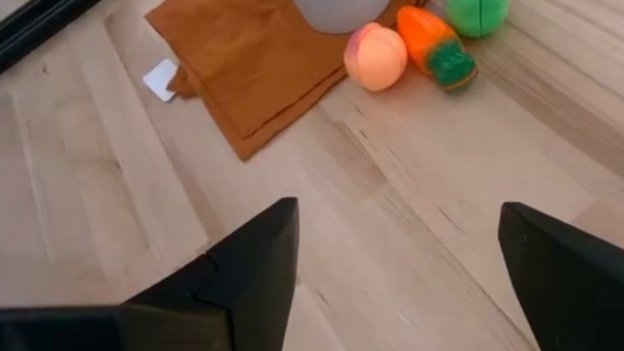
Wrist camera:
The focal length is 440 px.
As the crow flies, the brown cloth near (262, 67) to the green ball near (475, 7) is 20.0 cm.
The peach-coloured ball near (376, 53) is roughly 4.9 cm across.
The z-distance from the camera to the green ball near (475, 7) is 33.4 cm.
Given the brown cloth and the peach-coloured ball near (376, 53), the farther one from the lens is the brown cloth.
